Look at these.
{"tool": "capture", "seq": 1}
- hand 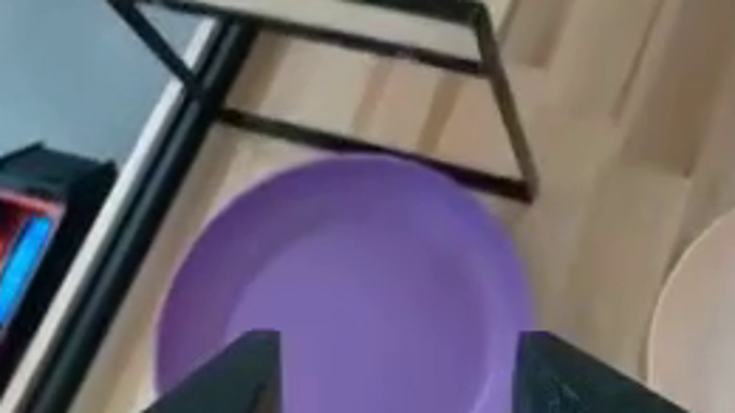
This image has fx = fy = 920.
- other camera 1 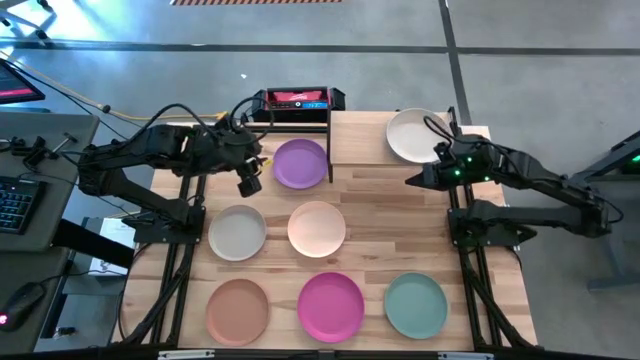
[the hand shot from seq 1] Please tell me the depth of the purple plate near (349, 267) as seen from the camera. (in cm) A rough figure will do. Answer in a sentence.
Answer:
The purple plate near (349, 267) has a depth from the camera of 50 centimeters.
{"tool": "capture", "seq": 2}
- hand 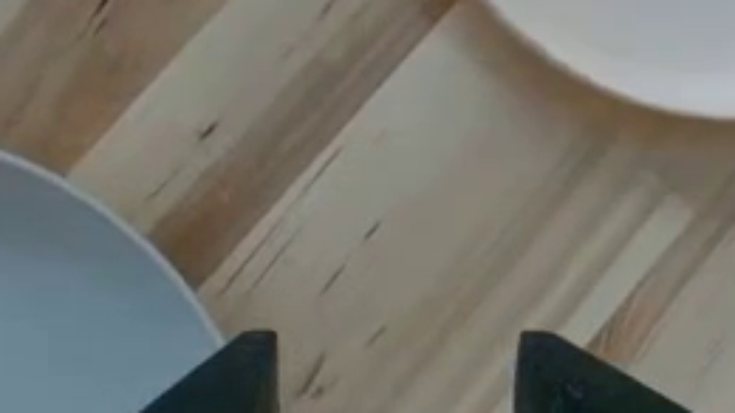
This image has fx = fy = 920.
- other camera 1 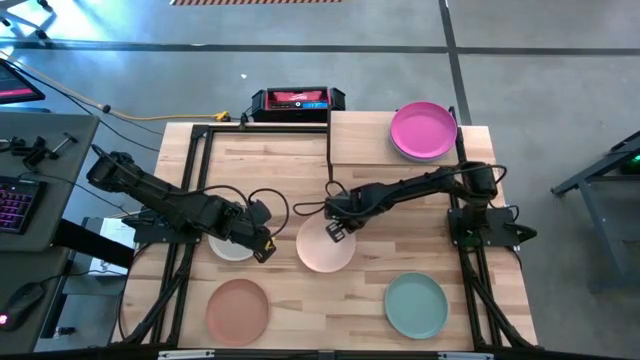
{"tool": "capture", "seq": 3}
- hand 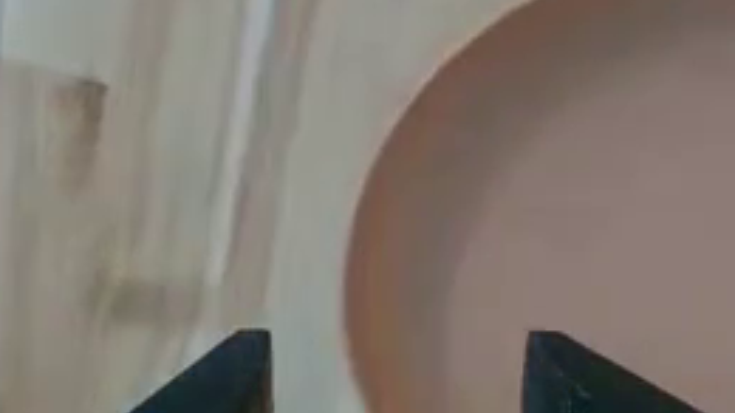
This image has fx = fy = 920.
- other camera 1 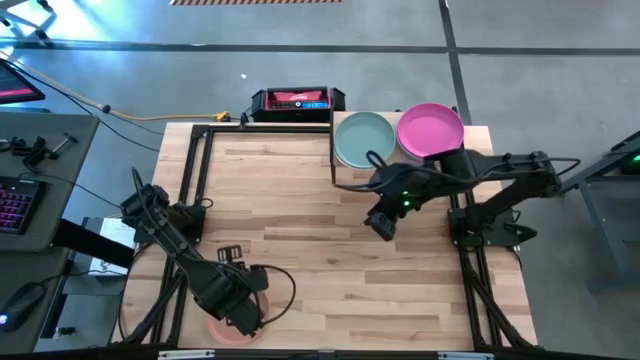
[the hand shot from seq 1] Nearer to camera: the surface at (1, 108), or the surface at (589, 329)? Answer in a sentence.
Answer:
Comparing how far the surface at (1, 108) and the surface at (589, 329) are from the camera, the nearer is the surface at (589, 329).
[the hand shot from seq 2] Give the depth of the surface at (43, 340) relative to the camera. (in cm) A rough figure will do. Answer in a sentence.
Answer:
The camera's distance to the surface at (43, 340) comes out to 23 centimeters.
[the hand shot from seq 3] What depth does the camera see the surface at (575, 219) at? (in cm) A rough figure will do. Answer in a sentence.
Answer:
In camera coordinates, the surface at (575, 219) has a depth of 25 centimeters.
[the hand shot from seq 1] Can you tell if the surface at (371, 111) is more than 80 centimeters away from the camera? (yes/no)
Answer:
no
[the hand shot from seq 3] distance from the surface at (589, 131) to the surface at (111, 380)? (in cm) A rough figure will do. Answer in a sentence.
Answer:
A straight line from the surface at (589, 131) to the surface at (111, 380) would be 17 centimeters long.
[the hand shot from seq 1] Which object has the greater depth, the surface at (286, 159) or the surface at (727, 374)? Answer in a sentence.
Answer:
Of the surface at (286, 159) and the surface at (727, 374), the more remote from the camera is the surface at (286, 159).
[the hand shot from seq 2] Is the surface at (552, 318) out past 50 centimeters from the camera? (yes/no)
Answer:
no
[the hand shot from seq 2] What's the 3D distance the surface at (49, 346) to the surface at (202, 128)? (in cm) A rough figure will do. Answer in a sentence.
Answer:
distance from the surface at (49, 346) to the surface at (202, 128) is roughly 7 centimeters
